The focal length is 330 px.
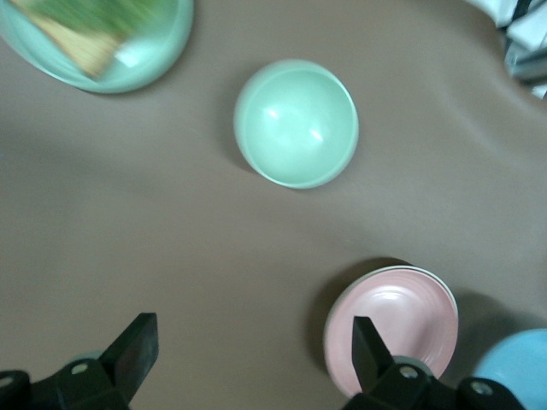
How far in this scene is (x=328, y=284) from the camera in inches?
18.20

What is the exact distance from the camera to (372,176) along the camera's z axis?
0.45m

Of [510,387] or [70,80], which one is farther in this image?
[510,387]

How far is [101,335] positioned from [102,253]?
0.367 feet

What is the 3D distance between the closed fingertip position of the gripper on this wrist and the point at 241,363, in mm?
340

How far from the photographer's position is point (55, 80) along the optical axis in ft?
1.23

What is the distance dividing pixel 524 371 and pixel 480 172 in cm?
29.9

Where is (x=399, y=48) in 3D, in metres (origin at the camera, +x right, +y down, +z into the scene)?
(0.158, -0.206, 0.421)

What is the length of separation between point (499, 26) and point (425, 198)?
233 mm

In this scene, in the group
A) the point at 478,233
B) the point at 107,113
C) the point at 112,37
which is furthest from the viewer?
the point at 478,233

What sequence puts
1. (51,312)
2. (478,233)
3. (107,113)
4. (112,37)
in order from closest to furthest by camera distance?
1. (112,37)
2. (107,113)
3. (51,312)
4. (478,233)

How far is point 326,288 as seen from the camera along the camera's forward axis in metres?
0.46

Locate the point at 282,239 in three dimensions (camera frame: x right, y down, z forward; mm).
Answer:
(8, 41, 443)

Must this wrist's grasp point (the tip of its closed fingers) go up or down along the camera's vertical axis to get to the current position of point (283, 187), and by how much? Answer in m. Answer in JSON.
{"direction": "up", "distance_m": 0.090}

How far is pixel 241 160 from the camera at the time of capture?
41.9 centimetres

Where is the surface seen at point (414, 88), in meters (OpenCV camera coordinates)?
(0.181, -0.158, 0.432)

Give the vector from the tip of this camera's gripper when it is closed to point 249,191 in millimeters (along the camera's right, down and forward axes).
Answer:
(-23, -84, 262)

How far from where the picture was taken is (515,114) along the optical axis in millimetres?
459

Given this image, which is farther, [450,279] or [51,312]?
[450,279]

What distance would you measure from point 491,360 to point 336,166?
37.2 centimetres

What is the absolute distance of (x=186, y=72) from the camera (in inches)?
15.42

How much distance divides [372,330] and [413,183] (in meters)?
0.36

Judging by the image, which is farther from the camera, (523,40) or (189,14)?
(523,40)

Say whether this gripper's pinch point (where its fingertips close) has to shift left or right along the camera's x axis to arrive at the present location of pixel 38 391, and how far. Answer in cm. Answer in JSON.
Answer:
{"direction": "left", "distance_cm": 6.2}

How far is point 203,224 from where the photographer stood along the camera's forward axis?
425 mm

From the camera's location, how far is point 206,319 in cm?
44.7

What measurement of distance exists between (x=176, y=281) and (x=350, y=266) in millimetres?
237
